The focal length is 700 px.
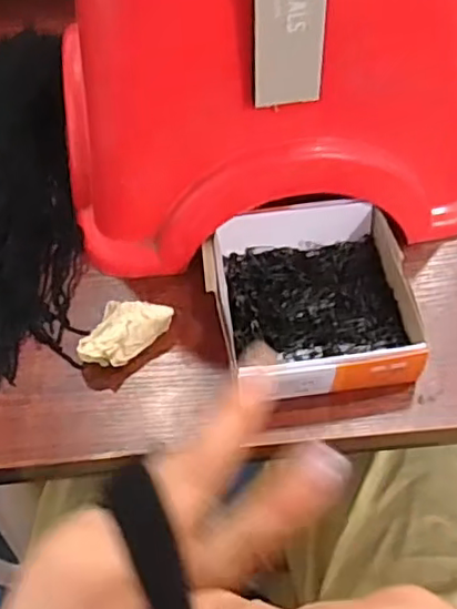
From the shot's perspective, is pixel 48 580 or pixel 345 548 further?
pixel 345 548

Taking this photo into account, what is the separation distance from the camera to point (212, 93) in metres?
0.356

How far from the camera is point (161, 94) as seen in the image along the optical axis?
0.362 meters

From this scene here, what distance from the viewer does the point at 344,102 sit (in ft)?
1.199

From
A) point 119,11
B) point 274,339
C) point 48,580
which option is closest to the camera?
point 48,580

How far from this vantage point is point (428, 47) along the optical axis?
0.365m

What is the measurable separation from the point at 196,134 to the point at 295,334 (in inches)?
4.77

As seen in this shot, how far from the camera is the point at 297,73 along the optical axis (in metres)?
0.336

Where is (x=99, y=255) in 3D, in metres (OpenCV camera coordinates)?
(-0.080, -0.030, 0.421)

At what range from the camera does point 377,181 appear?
40.3 centimetres

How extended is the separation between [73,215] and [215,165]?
11.0 centimetres

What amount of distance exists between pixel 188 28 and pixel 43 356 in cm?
19.2

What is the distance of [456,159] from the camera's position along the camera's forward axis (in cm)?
42.1

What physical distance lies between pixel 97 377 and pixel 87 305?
0.051 metres

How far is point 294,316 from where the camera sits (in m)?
0.393

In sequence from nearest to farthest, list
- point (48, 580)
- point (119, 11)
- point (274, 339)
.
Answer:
1. point (48, 580)
2. point (119, 11)
3. point (274, 339)

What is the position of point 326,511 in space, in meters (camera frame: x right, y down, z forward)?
(0.028, 0.059, 0.204)

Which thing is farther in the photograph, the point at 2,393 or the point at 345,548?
the point at 345,548

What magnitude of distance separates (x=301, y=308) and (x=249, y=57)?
140 millimetres

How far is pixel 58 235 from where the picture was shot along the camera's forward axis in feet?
1.410

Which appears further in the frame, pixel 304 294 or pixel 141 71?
pixel 304 294

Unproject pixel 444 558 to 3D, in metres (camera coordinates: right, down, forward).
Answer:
(0.154, 0.183, 0.521)

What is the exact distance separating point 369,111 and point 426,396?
0.153 meters
